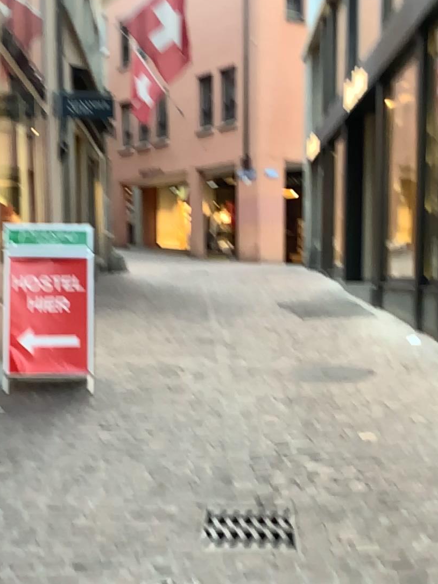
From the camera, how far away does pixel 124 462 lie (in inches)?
163

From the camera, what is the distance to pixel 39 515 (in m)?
3.40

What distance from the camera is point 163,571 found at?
9.46 ft

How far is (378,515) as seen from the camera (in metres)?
3.40

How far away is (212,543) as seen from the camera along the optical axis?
124 inches

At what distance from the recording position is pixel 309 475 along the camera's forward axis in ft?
13.0

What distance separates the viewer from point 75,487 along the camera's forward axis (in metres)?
3.76
